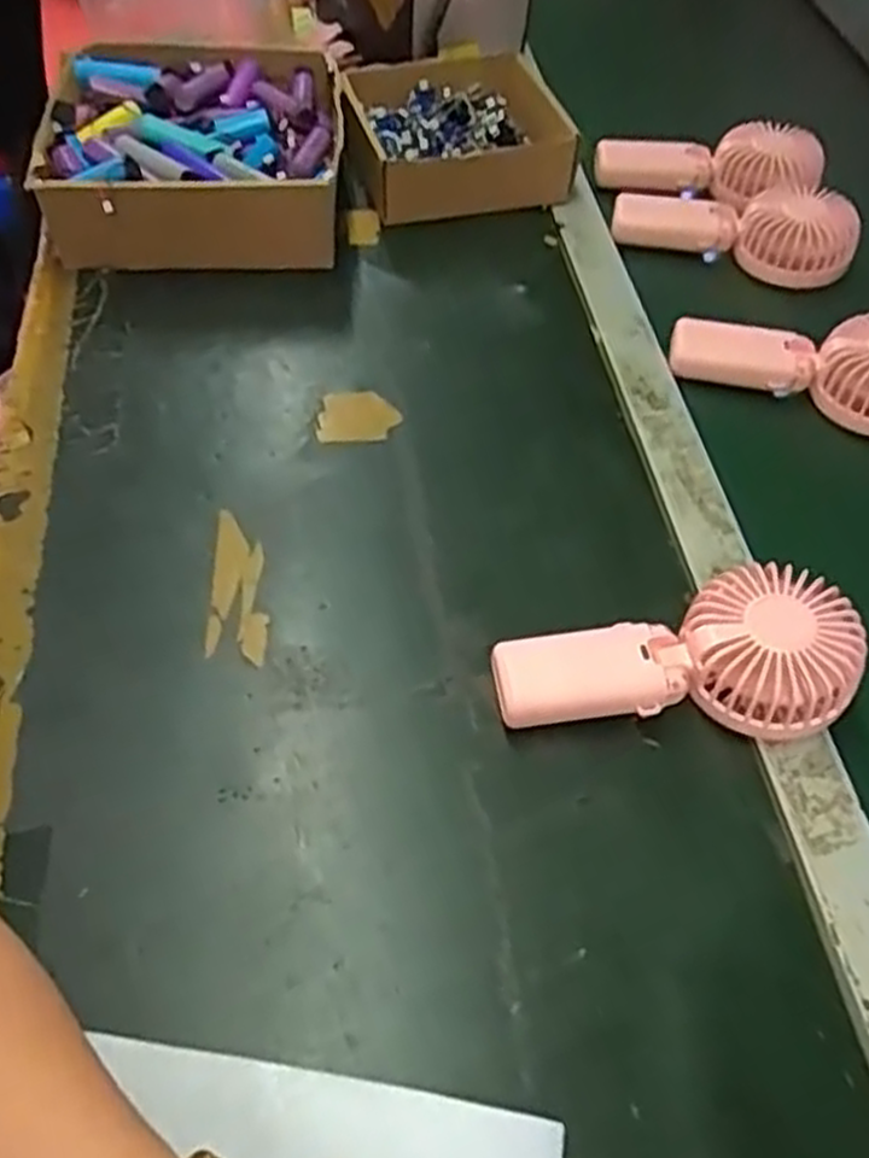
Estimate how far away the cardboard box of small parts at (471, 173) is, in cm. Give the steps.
Endpoints: (346, 139), (578, 139)
Physical size ≈ 19.3 cm
Apparent size = 578 - 346 = 232 px
Focal length ≈ 930 px
Distance = focal length * physical size / apparent size = 930 * 19.3 / 232 = 77.4 cm
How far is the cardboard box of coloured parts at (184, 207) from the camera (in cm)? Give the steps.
Endpoints: (30, 158), (340, 158)
Physical size ≈ 23.8 cm
Apparent size = 340 - 30 = 310 px
Distance = focal length * physical size / apparent size = 930 * 23.8 / 310 = 71.4 cm
